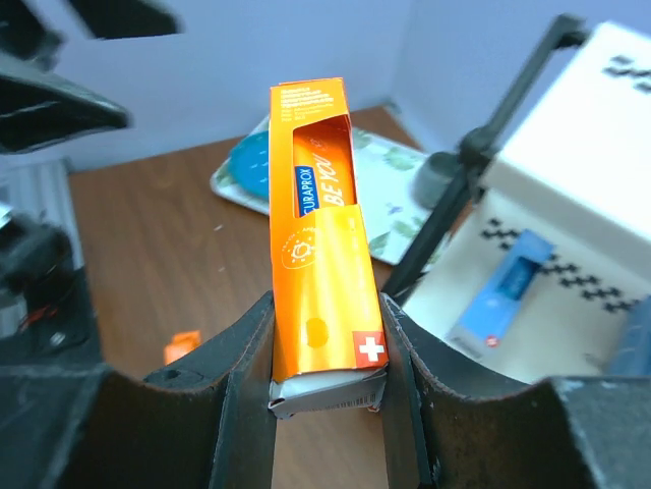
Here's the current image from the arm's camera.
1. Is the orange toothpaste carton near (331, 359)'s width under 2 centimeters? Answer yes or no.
no
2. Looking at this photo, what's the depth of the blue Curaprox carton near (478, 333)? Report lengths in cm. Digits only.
34.4
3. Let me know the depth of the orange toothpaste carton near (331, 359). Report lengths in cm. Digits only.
10.7
